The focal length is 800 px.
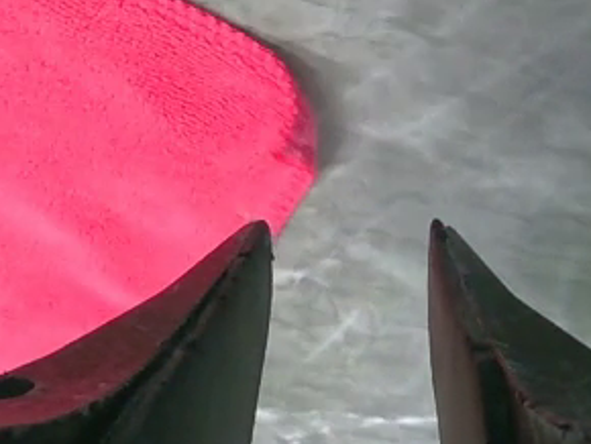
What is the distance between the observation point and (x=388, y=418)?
26.8 cm

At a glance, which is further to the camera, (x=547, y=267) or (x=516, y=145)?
(x=547, y=267)

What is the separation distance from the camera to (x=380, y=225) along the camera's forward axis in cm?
21.1

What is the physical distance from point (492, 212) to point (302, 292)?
0.194 feet

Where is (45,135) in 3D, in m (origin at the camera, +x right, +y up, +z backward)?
(-0.060, 0.021, -0.200)

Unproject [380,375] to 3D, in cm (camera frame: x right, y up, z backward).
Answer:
(2.7, -4.7, -25.3)

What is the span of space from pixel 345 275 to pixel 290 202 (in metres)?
0.03

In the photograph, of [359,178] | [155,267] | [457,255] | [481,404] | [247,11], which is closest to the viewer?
[481,404]

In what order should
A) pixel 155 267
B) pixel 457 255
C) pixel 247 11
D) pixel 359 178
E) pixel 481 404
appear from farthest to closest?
pixel 155 267 → pixel 359 178 → pixel 247 11 → pixel 457 255 → pixel 481 404

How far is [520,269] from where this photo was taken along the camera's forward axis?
0.712 feet

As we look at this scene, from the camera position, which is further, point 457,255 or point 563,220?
point 563,220

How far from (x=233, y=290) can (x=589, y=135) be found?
0.360ft

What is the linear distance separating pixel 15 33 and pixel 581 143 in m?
0.13

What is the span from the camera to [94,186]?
21.0 centimetres

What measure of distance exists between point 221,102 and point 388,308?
3.20 inches

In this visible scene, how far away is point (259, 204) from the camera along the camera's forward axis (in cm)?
20.9

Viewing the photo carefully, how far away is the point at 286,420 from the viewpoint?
274 millimetres

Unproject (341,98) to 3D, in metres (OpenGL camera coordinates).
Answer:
(0.011, 0.029, -0.185)

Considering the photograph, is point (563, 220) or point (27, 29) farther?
point (563, 220)

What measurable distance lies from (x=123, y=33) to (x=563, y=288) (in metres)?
0.14

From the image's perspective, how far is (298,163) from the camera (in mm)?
197

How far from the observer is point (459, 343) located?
93mm

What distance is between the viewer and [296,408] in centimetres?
26.9
